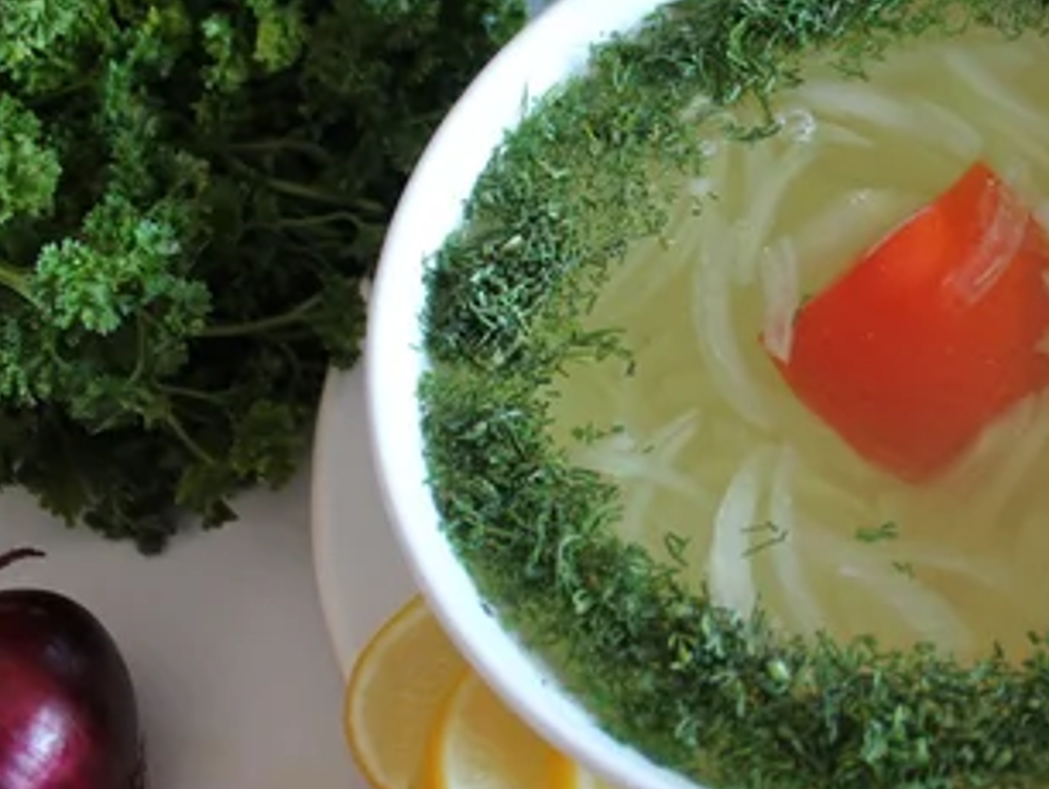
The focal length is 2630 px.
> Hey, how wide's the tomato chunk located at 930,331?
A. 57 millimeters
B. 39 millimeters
B
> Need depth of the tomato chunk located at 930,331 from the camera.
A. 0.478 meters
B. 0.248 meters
A
